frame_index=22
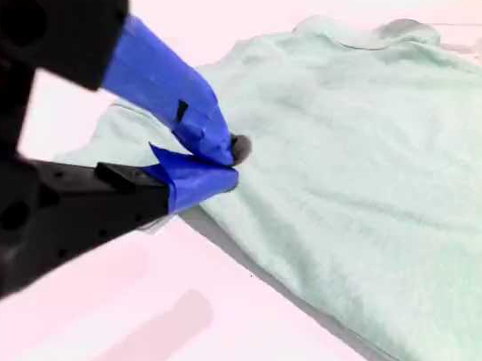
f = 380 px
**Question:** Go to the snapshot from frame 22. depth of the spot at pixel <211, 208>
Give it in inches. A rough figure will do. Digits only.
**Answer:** 6

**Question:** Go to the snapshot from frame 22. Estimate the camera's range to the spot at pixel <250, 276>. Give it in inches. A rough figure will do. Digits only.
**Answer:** 6

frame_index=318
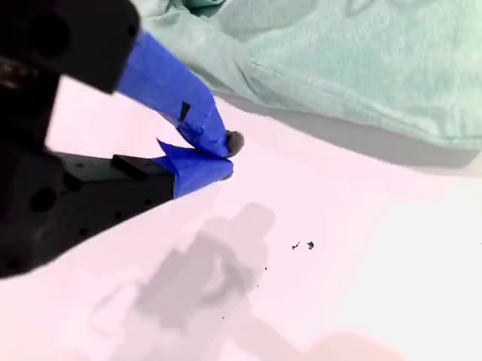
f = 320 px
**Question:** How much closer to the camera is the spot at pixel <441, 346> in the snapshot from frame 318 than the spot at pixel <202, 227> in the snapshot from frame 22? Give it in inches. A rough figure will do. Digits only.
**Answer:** 2

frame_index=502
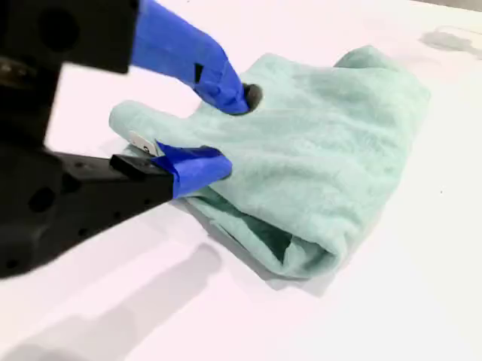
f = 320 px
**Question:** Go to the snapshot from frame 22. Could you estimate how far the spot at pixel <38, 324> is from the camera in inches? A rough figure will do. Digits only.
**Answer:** 5

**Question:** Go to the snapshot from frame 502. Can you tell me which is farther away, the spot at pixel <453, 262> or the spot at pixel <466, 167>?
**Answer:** spot at pixel <466, 167>

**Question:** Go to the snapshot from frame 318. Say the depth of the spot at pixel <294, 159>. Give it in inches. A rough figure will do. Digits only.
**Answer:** 6

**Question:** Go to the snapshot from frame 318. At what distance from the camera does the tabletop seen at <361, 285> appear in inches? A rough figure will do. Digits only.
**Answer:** 5

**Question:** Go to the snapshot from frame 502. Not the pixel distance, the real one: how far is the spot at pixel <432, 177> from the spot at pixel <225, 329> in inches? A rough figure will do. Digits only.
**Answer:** 6

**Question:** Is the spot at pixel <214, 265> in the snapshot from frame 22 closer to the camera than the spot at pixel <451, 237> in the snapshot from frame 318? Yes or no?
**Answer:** no

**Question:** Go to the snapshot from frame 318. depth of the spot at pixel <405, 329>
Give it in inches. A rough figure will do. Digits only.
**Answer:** 5

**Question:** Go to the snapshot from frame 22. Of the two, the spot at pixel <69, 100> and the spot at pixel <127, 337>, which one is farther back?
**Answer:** spot at pixel <69, 100>

